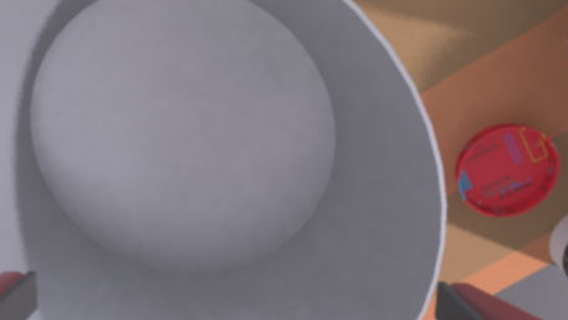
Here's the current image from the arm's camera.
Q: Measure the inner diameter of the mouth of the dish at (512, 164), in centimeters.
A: 4.8 centimetres
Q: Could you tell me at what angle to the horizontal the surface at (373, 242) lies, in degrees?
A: 76°
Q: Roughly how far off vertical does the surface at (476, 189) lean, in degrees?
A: 90°
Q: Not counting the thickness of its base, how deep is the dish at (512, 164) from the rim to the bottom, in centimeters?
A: 0.8 centimetres
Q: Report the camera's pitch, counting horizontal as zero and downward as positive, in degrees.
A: 69°
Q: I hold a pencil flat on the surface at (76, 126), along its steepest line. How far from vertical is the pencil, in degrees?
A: 90°
